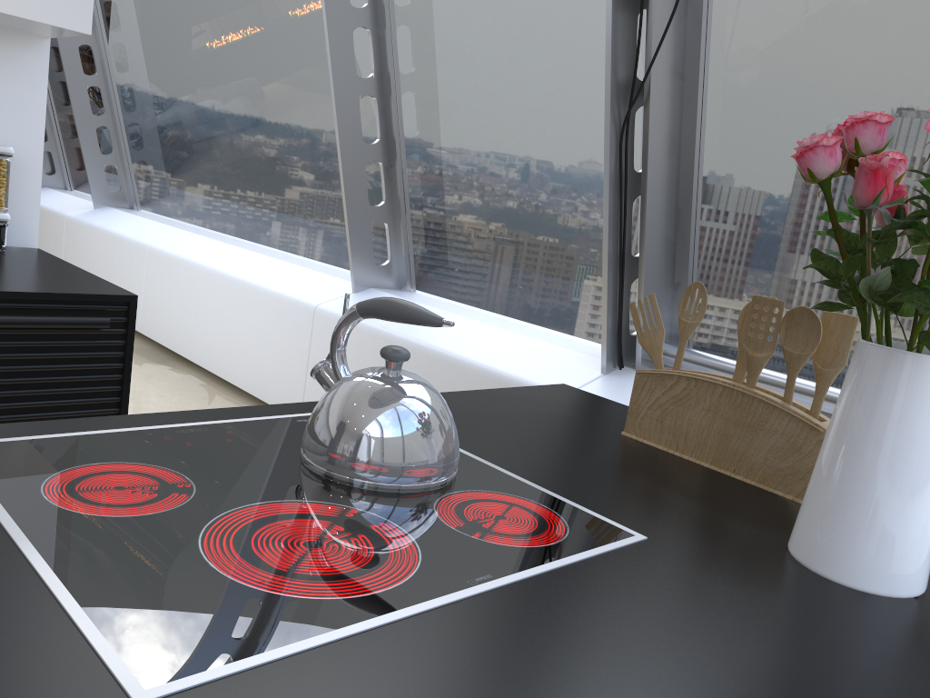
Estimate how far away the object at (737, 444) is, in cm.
138.1
